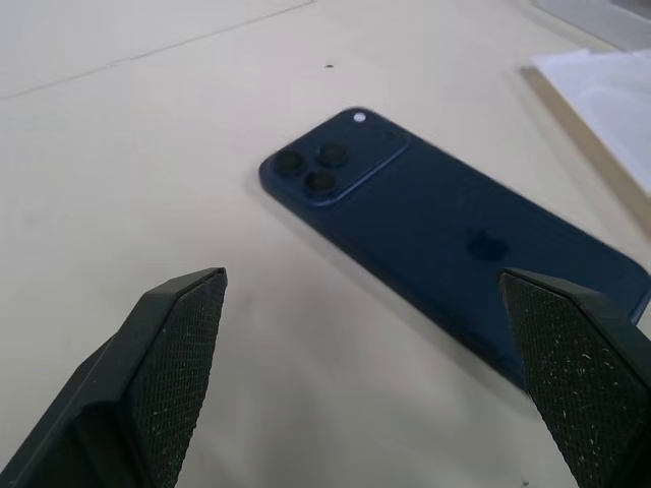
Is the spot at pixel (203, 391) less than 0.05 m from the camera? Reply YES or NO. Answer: NO
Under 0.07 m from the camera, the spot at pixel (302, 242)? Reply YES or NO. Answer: NO
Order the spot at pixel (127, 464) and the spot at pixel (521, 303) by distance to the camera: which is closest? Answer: The spot at pixel (127, 464)
